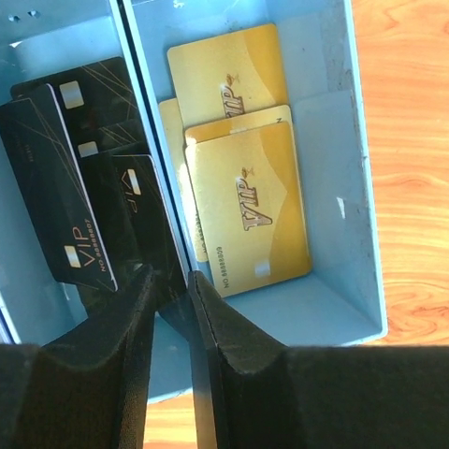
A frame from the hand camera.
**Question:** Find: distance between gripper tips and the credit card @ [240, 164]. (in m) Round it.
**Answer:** ~0.08 meters

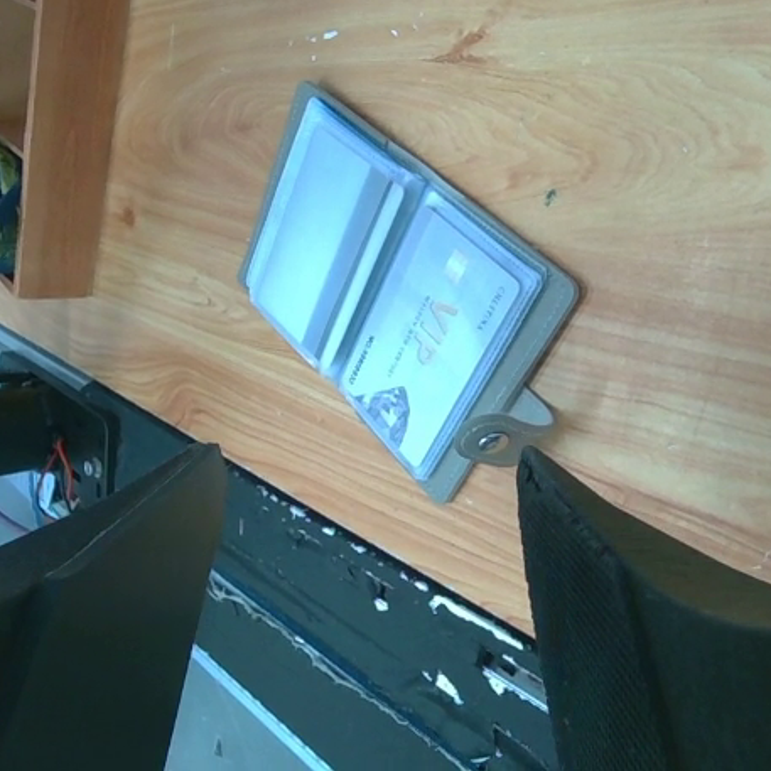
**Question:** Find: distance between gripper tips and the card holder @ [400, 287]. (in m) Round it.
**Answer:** ~0.14 meters

